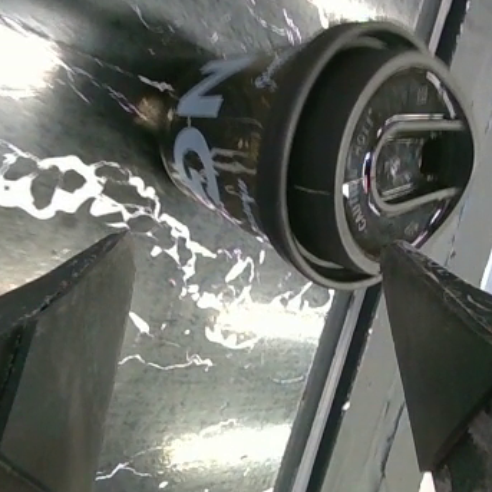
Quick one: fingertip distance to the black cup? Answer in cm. 3.4 centimeters.
